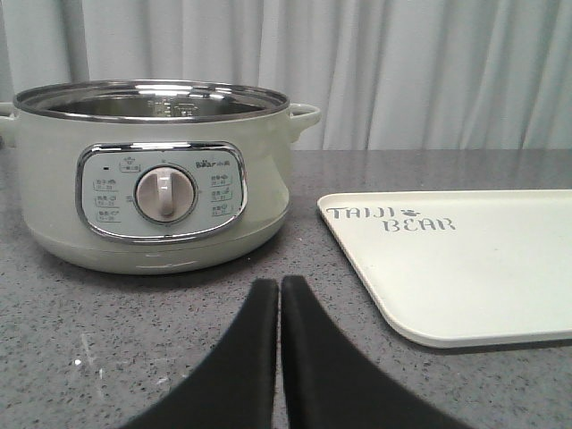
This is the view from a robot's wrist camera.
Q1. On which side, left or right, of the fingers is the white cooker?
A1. Going by the photo, left.

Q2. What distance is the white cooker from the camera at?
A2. It's about 30.4 cm away.

